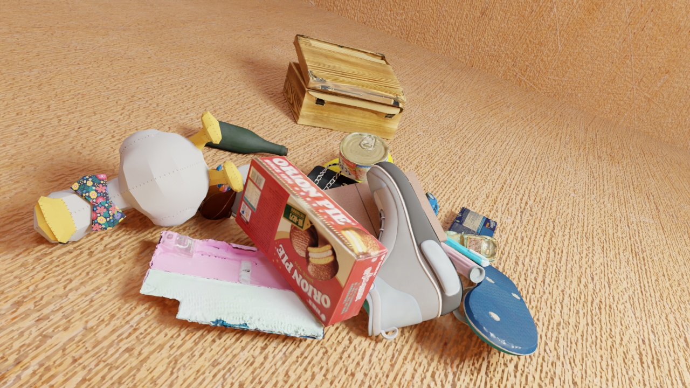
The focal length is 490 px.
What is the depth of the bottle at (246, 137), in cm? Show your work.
Opposite edges: (206, 144), (287, 153)
True span ~ 16.7 cm
Apparent span = sqrt((287 - 206)**2 + (153 - 144)**2) = 81 px
Depth = focal length * true span / apparent span = 490 * 16.7 / 81 = 101.0 cm
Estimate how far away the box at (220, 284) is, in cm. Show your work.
Opposite edges: (140, 290), (322, 325)
True span ~ 24.3 cm
Apparent span = sqrt((322 - 140)**2 + (325 - 290)**2) = 185 px
Depth = focal length * true span / apparent span = 490 * 24.3 / 185 = 64.4 cm
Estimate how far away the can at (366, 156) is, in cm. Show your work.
Opposite edges: (339, 157), (388, 157)
True span ~ 8.6 cm
Apparent span = 388 - 339 = 49 px
Depth = focal length * true span / apparent span = 490 * 8.6 / 49 = 86.0 cm
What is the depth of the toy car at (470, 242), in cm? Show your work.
Opposite edges: (446, 231), (495, 260)
True span ~ 10.2 cm
Apparent span = sqrt((495 - 446)**2 + (260 - 231)**2) = 57 px
Depth = focal length * true span / apparent span = 490 * 10.2 / 57 = 87.7 cm
